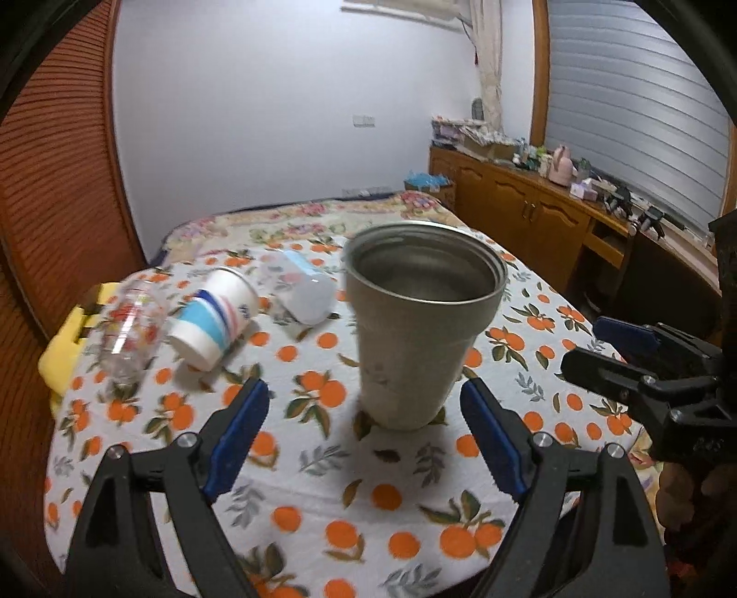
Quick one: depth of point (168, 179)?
160.0 cm
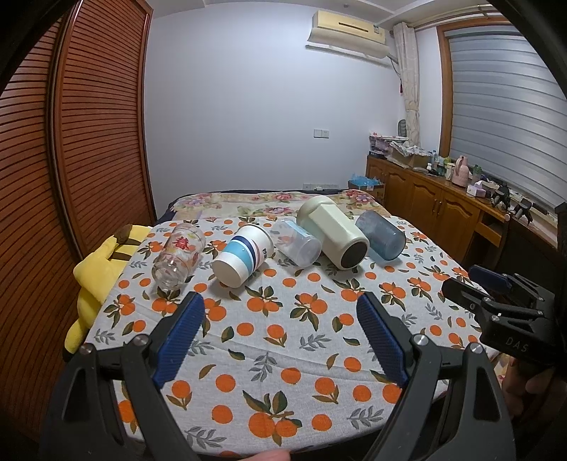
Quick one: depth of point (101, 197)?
66.6 cm
